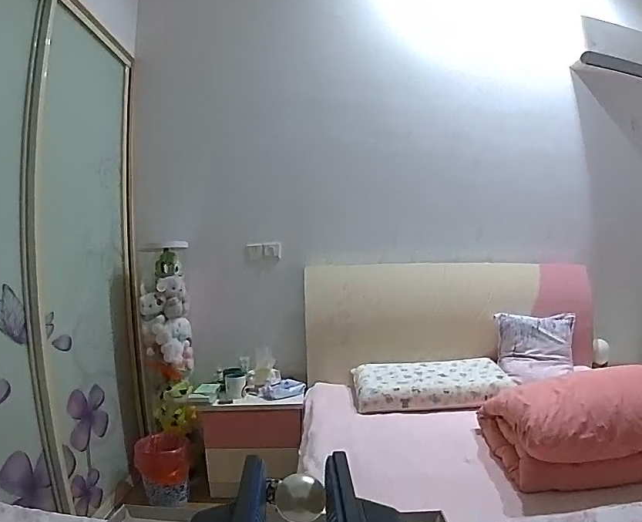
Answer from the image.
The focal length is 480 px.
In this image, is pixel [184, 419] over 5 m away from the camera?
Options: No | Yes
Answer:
No
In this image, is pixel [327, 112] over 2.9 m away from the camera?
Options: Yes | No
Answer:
No
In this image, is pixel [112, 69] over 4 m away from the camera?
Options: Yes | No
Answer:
No
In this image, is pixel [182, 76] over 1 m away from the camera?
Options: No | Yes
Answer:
Yes
